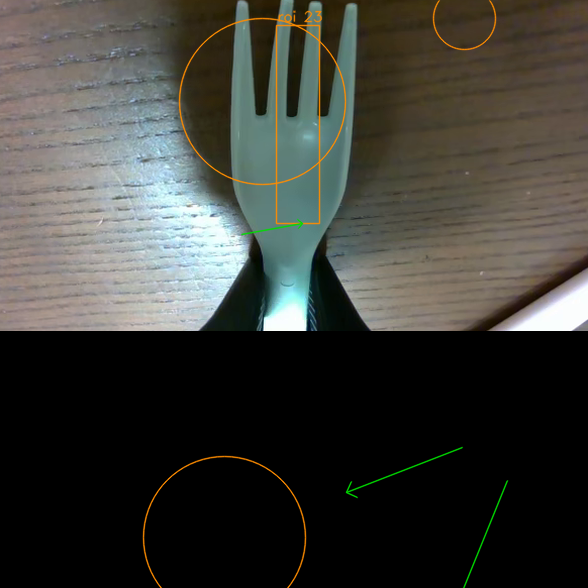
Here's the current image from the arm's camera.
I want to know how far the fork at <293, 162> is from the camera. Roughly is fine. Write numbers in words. Seven centimetres.
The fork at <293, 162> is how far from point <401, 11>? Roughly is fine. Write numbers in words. Four centimetres.
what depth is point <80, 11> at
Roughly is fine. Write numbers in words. Six centimetres.
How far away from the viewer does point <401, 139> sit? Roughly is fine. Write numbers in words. Seven centimetres.
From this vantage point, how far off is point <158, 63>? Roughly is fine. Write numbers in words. Six centimetres.
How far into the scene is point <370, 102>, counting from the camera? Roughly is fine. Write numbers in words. Seven centimetres.
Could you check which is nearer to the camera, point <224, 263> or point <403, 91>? Point <403, 91>.
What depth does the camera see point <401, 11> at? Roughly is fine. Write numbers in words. Six centimetres.
